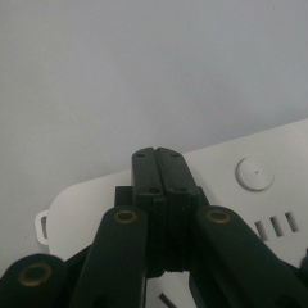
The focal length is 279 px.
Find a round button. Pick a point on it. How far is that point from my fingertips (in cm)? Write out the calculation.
Where the fingertips would meet: pixel (147, 175), depth ≈ 11.2 cm
Round button: pixel (254, 173), depth ≈ 11.2 cm
Forward = object depth - fingertip depth = 11.2 - 11.2 = 0.0 cm
Right of the fingertips ≈ 4.3 cm
Down from the fingertips ≈ -0.1 cm
Straight-line distance = √(forward² + right² + down²) = √(0.0² + 4.3² + (-0.1)²) = 4.3 cm
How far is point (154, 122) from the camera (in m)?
0.156
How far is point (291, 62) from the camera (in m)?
0.163
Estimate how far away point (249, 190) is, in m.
0.111
